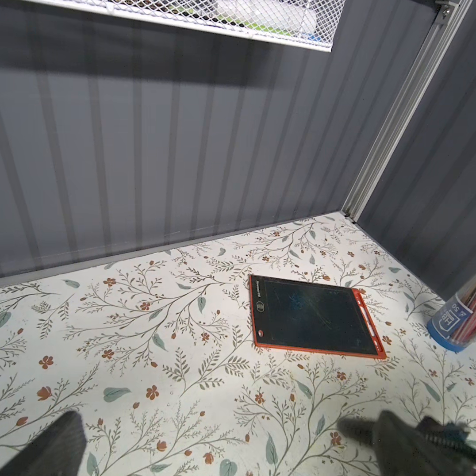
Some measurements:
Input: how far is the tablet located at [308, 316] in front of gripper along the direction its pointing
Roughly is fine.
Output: 14in
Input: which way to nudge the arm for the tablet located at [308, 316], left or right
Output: right
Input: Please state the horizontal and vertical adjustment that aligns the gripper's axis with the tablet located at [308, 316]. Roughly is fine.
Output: right 6in, down 9in
